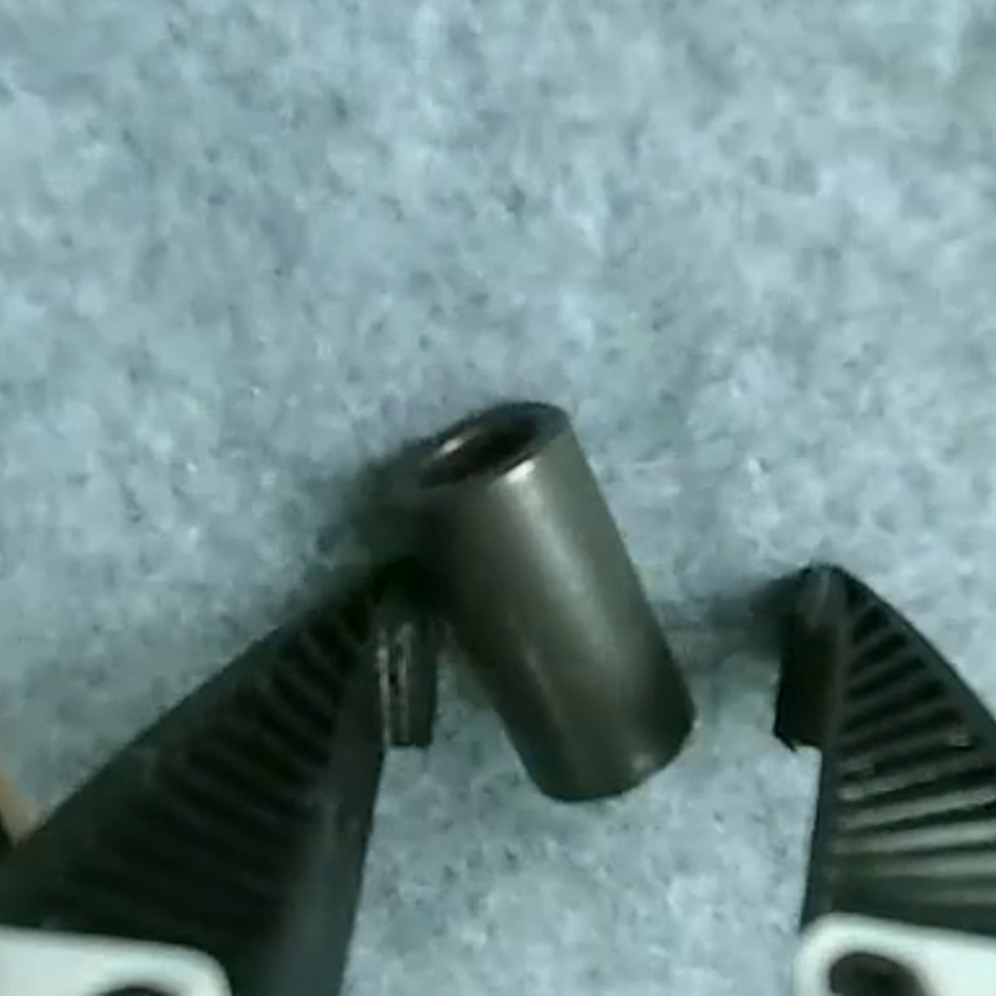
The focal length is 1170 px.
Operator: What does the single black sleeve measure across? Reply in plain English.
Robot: My estimate is 0.7 inches.
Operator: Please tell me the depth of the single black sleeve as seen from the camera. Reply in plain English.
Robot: It's about 4.0 inches away.
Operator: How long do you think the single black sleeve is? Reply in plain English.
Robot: Approximately 1.4 inches.
